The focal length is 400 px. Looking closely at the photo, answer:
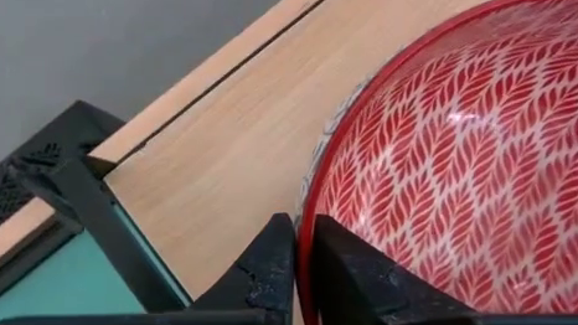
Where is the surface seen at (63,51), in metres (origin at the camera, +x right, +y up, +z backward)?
(-0.634, 0.312, -1.090)

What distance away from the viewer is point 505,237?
13.4 cm

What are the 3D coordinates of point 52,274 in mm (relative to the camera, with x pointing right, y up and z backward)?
(-181, -86, -294)

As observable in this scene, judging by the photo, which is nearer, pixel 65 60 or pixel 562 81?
pixel 562 81

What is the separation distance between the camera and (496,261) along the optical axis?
133 millimetres

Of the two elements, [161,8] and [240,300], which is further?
[161,8]

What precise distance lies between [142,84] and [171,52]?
0.120 meters

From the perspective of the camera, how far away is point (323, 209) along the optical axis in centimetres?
11.4

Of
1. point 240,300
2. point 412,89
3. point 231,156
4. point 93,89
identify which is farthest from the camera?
point 93,89

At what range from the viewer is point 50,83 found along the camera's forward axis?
1078 millimetres

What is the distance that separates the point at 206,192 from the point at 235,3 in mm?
1062

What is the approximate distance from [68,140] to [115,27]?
2.150 feet

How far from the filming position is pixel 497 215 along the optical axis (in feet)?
0.438

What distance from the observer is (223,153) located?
6.15 inches

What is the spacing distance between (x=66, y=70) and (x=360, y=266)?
4.011 ft

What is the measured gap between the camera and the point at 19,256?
0.282 meters

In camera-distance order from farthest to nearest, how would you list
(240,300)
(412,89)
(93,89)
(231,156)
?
(93,89)
(231,156)
(412,89)
(240,300)

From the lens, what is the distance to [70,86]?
1.076 m

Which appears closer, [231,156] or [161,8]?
[231,156]

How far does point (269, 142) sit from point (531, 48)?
9.0 centimetres

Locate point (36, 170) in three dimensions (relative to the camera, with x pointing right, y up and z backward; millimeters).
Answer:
(-180, -6, -274)

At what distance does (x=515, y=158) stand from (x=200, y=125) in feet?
0.365

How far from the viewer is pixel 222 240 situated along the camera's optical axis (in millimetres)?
152
